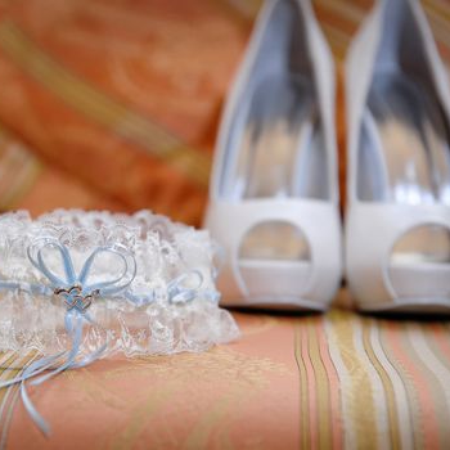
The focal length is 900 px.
estimated depth of the shoe insole near [413, 162] ... 56cm
farther from viewpoint the white lace garter near [85, 289] vs the surface at [212, 64] ... the surface at [212, 64]
camera depth of the small metal charm near [77, 297] ... 39cm
